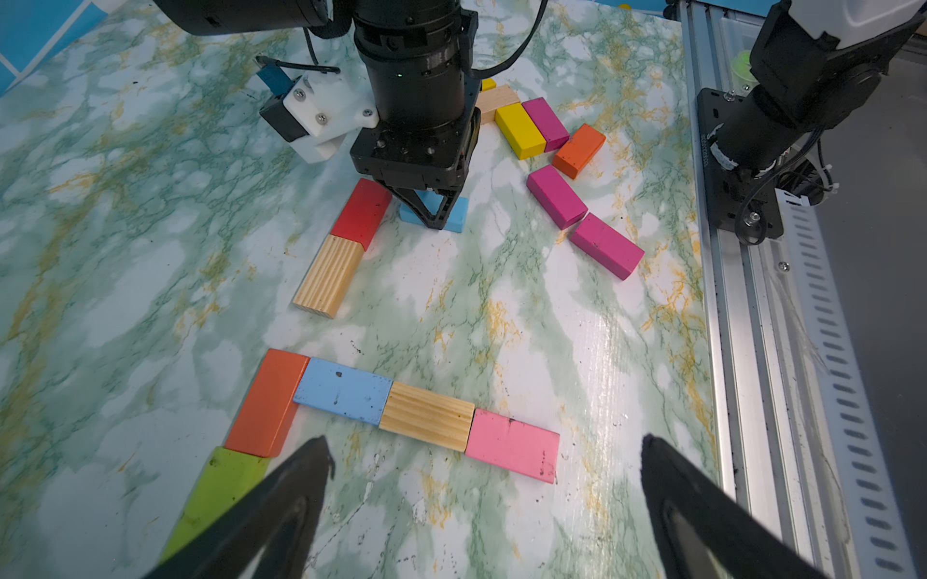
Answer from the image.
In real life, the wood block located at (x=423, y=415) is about 5.9 centimeters long.
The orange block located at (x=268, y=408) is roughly 3.3 centimeters across.
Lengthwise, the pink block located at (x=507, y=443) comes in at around 5.9 centimeters.
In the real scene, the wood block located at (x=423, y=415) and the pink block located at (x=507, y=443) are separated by 5.9 centimeters, point to point.
